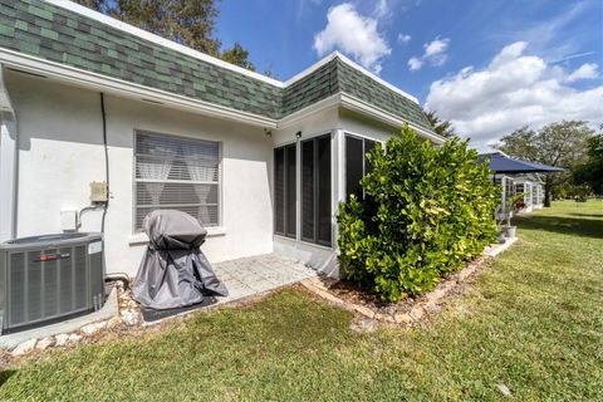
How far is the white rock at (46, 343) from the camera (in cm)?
250.8
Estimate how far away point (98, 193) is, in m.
3.82
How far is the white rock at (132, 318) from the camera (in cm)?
300.6
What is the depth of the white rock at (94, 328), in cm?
276.2
